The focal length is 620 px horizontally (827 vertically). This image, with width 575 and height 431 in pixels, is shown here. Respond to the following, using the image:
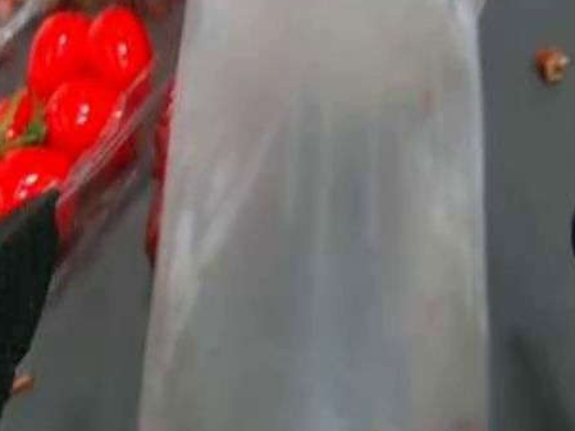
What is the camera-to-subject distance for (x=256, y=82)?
4.58 inches

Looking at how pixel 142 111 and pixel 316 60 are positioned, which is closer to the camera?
pixel 316 60

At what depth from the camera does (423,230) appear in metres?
0.103

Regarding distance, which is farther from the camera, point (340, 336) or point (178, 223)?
point (178, 223)

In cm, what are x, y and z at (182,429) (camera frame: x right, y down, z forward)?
(-1.6, 2.4, 9.4)

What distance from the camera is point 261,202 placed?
0.103 meters

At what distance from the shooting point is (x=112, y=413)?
17.0cm

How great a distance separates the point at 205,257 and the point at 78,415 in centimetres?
9.0

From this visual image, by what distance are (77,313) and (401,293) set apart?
5.16 inches

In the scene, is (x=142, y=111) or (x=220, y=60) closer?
(x=220, y=60)

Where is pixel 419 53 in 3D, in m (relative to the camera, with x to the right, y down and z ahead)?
(0.025, -0.024, 0.121)

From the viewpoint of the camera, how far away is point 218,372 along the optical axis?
0.305 feet

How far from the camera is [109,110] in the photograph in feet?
0.732

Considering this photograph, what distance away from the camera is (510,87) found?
202 mm

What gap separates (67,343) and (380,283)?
0.126 metres

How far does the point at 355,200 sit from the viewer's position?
10.1cm

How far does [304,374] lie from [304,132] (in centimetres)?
3.4
